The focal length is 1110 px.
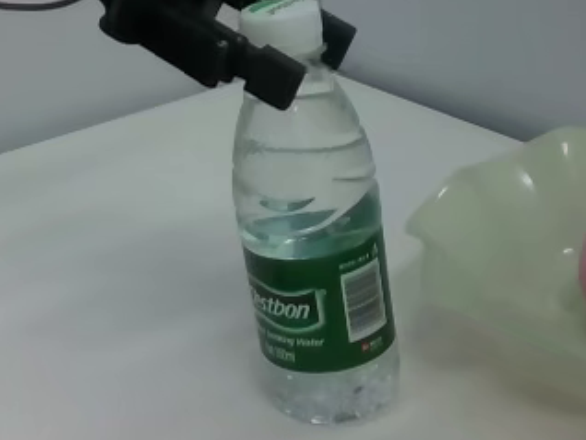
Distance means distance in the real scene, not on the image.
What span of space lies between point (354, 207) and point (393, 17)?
0.449 metres

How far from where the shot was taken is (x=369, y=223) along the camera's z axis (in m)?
0.453

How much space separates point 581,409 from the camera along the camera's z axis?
0.473m

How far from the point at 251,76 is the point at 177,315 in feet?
0.694

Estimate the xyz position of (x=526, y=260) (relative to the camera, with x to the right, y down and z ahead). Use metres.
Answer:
(0.115, 0.020, 0.561)

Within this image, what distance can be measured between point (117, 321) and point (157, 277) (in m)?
0.048

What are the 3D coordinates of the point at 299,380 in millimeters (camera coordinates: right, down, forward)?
(3, 67, 474)

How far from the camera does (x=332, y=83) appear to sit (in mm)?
445

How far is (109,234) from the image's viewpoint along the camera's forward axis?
70.0 centimetres

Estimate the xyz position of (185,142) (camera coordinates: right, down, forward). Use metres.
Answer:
(-0.082, -0.059, 0.840)

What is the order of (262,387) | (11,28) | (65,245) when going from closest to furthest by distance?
(262,387), (65,245), (11,28)

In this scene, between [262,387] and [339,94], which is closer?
[339,94]

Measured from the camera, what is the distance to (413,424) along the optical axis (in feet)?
1.571

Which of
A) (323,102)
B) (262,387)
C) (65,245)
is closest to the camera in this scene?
(323,102)

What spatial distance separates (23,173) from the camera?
2.710ft

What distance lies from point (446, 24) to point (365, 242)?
1.284ft

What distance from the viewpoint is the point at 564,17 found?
0.689m

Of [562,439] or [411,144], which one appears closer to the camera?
[562,439]

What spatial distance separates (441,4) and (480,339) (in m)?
0.341

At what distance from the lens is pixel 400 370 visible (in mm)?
515

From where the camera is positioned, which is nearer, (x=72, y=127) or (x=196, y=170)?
(x=196, y=170)

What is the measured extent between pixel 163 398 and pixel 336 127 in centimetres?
16.3

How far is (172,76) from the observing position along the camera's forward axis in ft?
3.089
